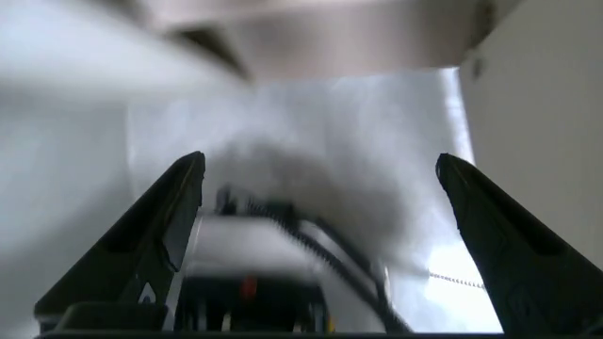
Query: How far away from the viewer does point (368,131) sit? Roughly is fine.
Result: 71 centimeters
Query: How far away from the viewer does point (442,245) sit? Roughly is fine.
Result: 71 centimeters
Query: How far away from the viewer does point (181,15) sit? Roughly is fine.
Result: 33 centimeters
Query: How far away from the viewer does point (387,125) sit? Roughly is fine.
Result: 69 centimeters
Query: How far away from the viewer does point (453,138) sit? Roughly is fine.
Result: 66 centimeters
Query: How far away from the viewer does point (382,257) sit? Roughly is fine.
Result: 74 centimeters
